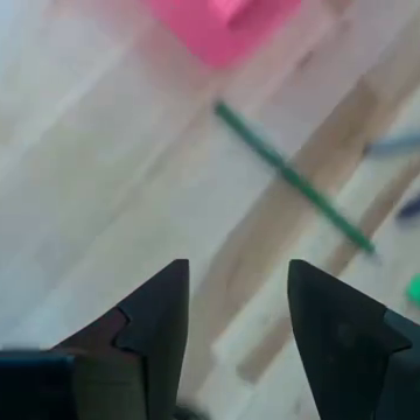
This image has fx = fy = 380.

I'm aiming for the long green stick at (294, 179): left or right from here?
Right
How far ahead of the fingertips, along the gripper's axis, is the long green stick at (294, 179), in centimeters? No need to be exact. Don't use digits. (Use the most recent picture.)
Seventeen centimetres
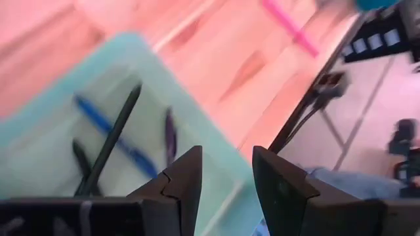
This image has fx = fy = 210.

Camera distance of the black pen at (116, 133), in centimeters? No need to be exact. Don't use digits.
Twenty-three centimetres
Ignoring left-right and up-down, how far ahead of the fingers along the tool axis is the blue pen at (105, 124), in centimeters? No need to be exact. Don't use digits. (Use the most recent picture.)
Twelve centimetres
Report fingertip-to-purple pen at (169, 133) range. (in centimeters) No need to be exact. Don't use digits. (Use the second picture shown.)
Seventeen centimetres
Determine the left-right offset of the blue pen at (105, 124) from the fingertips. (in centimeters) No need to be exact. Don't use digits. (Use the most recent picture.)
Left: thirteen centimetres
